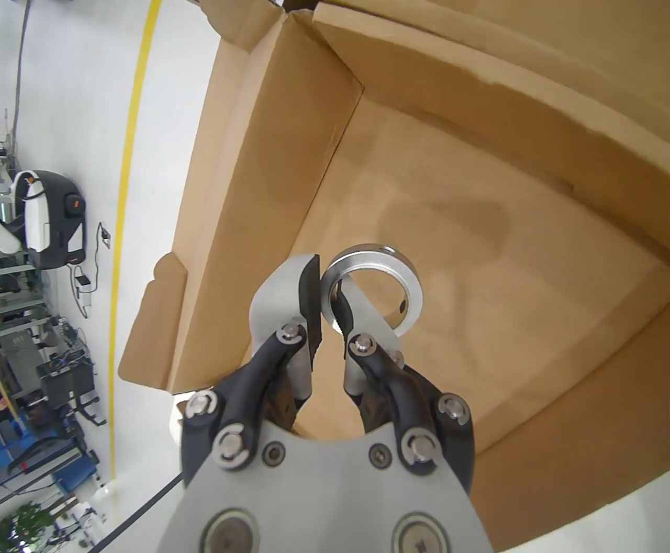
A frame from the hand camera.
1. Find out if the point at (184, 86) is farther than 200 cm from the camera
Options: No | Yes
No
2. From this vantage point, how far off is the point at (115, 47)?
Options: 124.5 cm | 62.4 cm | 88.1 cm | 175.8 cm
124.5 cm
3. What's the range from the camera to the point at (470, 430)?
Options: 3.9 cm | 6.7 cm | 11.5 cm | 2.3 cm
6.7 cm
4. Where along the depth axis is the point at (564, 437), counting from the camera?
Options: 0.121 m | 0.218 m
0.121 m
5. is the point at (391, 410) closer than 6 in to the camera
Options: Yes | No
Yes
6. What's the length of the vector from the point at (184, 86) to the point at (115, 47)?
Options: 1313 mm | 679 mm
679 mm
